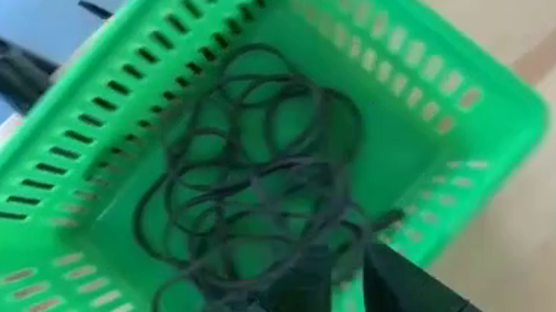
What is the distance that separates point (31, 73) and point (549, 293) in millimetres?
207

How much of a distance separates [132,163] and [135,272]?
4.3 centimetres

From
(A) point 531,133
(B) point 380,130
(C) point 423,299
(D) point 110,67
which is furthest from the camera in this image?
(B) point 380,130

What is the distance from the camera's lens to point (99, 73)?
15.0 cm

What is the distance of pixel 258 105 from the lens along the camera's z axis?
0.620 ft

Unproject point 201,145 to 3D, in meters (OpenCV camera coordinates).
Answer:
(-0.030, -0.004, 0.191)

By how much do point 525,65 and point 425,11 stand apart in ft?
0.236

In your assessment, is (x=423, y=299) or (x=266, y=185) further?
(x=266, y=185)

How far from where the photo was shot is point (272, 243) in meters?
0.182

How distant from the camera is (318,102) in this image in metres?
0.180

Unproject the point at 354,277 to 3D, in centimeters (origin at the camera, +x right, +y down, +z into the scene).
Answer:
(2.7, 4.4, 16.8)

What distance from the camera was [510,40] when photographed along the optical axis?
17.7 cm

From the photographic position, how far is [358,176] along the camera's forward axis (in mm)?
180

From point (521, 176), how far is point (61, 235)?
0.174 meters

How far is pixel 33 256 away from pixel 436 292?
0.486 ft

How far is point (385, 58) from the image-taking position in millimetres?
160

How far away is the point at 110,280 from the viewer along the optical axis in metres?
0.186

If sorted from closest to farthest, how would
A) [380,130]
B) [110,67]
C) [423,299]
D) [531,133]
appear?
[423,299], [531,133], [110,67], [380,130]

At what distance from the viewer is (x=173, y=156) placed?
0.191 m

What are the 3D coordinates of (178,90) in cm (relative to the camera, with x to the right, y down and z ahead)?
(-3.7, -2.4, 18.5)

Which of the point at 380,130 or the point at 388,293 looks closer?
the point at 388,293

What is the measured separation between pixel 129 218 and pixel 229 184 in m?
0.044

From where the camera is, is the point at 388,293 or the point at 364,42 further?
the point at 364,42
